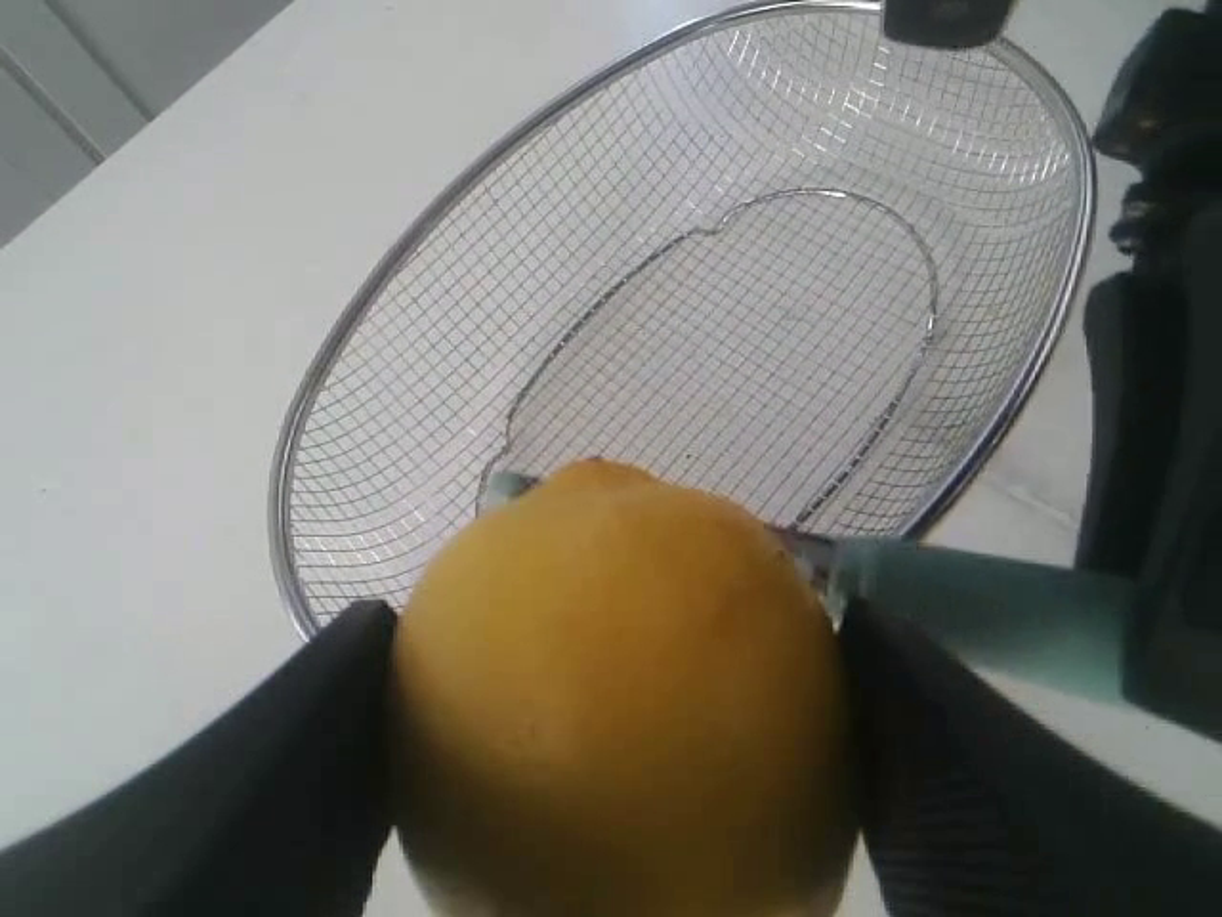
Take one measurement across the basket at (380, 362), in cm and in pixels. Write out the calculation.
Real span ≈ 25.1 cm
Edges: (318, 355), (1090, 224)
Span in the image = √((1090 - 318)² + (355 - 224)²) = 783 px
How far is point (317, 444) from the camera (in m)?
0.322
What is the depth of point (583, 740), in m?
0.088
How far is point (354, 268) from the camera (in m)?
0.436
